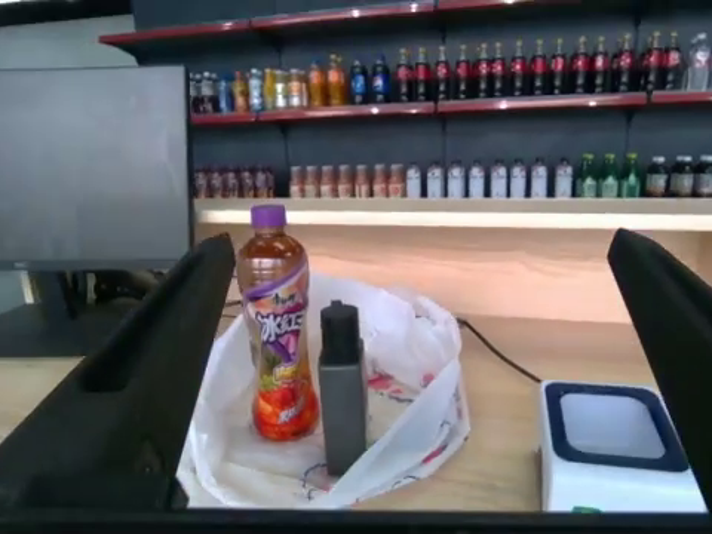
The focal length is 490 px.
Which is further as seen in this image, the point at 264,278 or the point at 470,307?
the point at 470,307

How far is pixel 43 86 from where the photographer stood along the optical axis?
71.5 centimetres

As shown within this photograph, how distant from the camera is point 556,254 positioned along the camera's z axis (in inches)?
26.44

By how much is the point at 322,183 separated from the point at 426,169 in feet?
1.502

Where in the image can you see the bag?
[423,384]

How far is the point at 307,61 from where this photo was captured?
1916 millimetres

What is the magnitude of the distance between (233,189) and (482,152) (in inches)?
44.56

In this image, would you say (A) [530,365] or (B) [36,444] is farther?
(A) [530,365]

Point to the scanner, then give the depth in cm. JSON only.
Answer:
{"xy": [608, 438], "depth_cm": 32.8}

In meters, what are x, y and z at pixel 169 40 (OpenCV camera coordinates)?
(-0.705, -0.860, 1.896)

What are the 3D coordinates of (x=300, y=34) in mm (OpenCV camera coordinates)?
(-204, -857, 1815)

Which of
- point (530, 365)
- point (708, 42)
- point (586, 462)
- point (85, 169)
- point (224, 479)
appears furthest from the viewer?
point (708, 42)

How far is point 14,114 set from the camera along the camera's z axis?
0.726m

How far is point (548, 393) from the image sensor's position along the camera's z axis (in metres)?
0.377

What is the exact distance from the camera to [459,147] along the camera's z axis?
6.337ft

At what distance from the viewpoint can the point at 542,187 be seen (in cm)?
172.2

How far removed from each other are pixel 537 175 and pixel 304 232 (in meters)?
1.211

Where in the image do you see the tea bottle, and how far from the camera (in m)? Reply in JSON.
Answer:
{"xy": [278, 349], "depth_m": 0.425}

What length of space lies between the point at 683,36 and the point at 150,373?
190.9cm

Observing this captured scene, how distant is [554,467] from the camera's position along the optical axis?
0.308 metres
